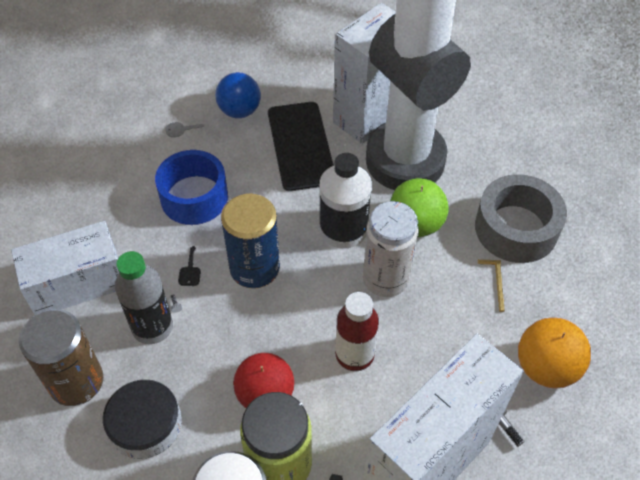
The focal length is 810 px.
[request] For this image, determine the depth of the bottle located at (142, 299).
A: 1.621 meters B: 0.517 meters C: 0.916 meters
[reply] C
[request] For this image, determine the depth of the hex key located at (498, 280).
A: 0.281 meters B: 1.046 meters C: 0.675 meters D: 0.436 meters
[reply] B
[request] For this image, determine the depth of the box located at (359, 77).
A: 2.239 meters B: 1.088 meters C: 0.528 meters
[reply] B
[request] For this image, determine the depth of the jar located at (389, 249).
A: 0.944 meters B: 0.565 meters
[reply] A
[request] For this image, determine the depth of point (184, 173).
A: 0.543 meters B: 0.786 meters C: 1.139 meters D: 0.375 meters
[reply] C
